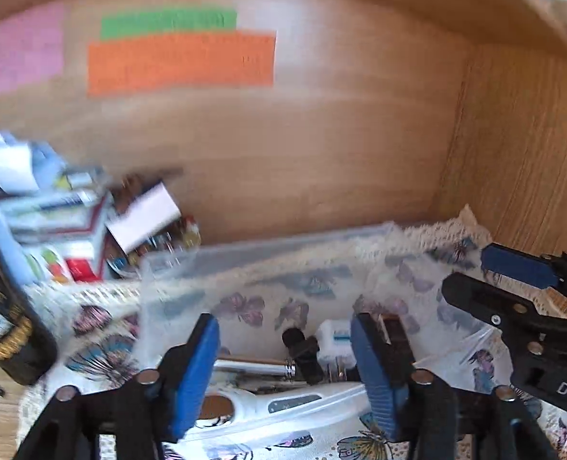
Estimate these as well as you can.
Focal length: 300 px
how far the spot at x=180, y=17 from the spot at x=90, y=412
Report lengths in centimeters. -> It comes to 32.6 cm.
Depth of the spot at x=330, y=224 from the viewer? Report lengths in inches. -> The depth is 17.5 in.
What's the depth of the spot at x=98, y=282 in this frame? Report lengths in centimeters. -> Looks like 23.8 cm.
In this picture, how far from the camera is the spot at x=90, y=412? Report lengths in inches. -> The spot at x=90, y=412 sits about 2.4 in away.
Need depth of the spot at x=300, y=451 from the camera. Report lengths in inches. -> Around 6.6 in.
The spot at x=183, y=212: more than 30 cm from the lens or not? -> Yes.
